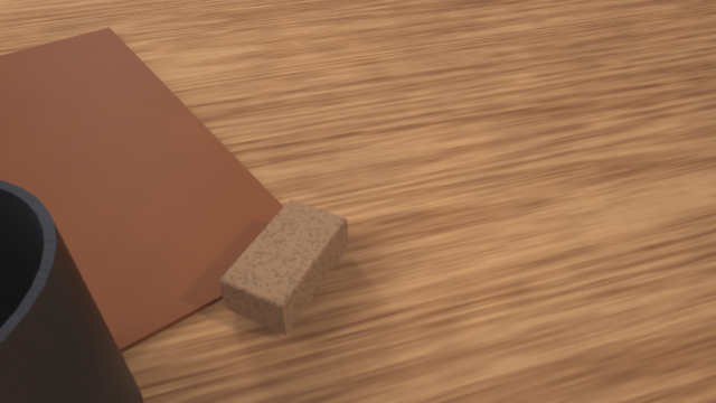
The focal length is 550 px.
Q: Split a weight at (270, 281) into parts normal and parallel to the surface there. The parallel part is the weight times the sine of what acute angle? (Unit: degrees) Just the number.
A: 0
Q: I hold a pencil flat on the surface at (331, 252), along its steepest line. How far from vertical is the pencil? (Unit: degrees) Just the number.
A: 0
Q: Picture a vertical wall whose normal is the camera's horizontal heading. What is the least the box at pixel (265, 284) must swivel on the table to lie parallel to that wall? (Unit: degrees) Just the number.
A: 64
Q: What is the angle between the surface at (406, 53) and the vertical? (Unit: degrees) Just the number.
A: 90
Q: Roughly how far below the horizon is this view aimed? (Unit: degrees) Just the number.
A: 42
